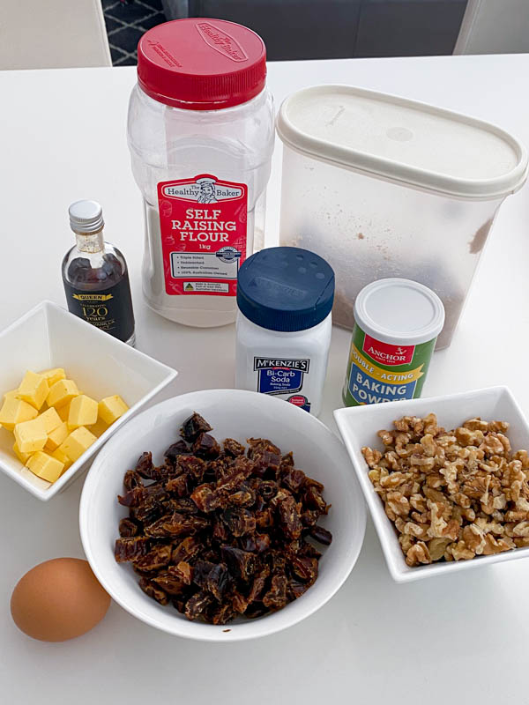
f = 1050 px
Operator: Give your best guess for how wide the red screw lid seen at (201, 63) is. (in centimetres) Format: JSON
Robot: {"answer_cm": 8.3}
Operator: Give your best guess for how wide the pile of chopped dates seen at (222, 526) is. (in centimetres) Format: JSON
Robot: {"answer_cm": 12.8}
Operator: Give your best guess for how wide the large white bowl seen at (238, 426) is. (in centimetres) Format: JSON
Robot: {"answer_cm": 15.6}
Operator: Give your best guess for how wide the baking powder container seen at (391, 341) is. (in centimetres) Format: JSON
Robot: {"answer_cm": 5.5}
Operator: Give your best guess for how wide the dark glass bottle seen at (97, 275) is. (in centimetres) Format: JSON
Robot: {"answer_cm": 4.5}
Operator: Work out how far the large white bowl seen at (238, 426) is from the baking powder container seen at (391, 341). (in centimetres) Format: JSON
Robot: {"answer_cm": 11.6}
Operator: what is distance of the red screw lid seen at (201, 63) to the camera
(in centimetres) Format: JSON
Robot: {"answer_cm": 67.9}
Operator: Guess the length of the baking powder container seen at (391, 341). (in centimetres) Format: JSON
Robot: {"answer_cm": 8.6}
